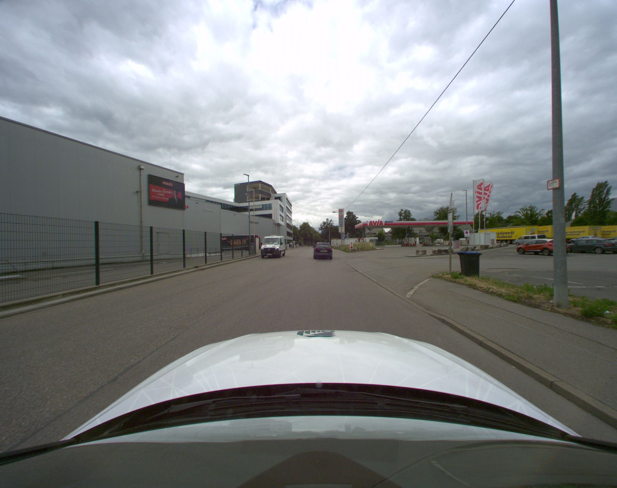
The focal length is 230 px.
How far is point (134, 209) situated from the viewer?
2139 cm

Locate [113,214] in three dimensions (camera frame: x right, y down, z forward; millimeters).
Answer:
(-17161, -2394, 19889)

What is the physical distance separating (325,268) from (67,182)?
2027 centimetres

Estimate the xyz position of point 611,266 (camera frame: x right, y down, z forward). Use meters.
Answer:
(17.16, 1.38, 13.26)

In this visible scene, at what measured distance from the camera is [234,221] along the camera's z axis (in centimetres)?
5873

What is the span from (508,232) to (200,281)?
66260mm

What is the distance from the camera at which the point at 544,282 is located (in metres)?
7.88

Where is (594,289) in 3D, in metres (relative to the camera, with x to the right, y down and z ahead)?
(8.19, 1.35, 6.71)

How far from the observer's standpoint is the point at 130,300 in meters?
6.39

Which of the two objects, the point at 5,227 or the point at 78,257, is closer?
the point at 5,227

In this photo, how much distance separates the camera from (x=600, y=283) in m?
7.62

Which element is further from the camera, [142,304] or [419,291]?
[419,291]

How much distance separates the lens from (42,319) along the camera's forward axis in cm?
470

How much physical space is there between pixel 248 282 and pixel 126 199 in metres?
19.2

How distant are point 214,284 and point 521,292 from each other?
9487mm

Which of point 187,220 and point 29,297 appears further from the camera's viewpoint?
point 187,220

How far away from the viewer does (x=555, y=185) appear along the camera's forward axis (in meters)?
4.85

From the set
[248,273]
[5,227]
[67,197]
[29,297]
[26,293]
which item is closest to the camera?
[29,297]

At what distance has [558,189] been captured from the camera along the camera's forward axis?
191 inches

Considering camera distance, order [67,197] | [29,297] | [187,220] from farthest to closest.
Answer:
1. [187,220]
2. [67,197]
3. [29,297]

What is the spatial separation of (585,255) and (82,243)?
4186cm

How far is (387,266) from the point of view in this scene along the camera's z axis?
1478cm

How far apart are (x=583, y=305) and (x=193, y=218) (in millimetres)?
45271
